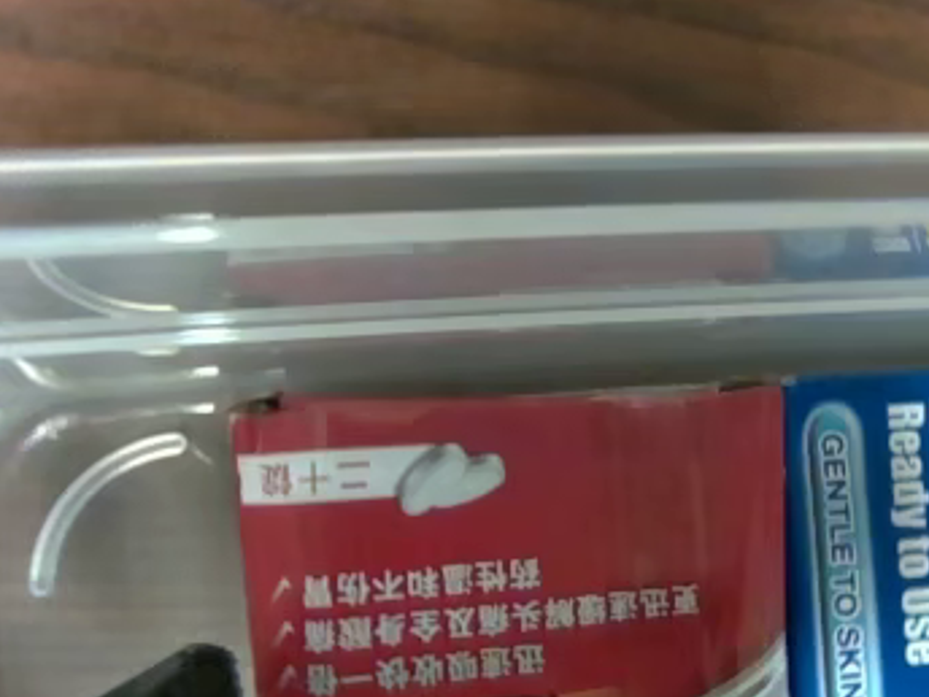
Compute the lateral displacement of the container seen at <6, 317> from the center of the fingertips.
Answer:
That's 3.4 in left.
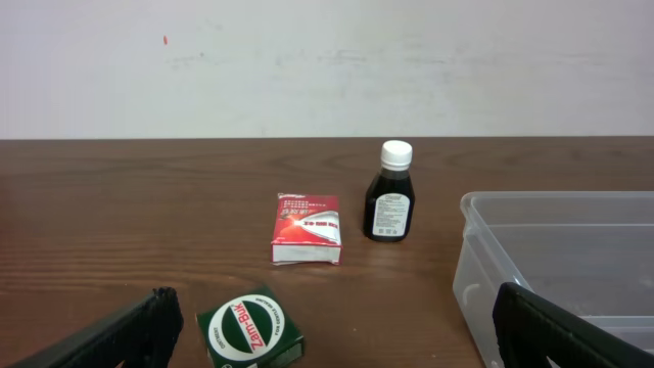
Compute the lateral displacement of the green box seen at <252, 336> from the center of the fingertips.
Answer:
That's 2.2 in left.
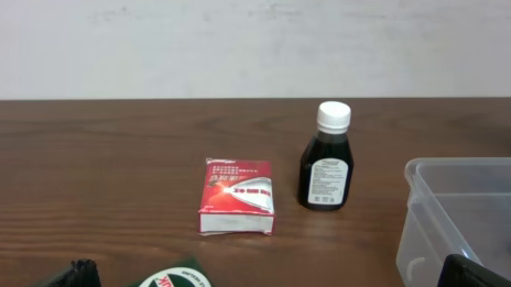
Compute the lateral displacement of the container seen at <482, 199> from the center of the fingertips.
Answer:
That's 7.1 in right.
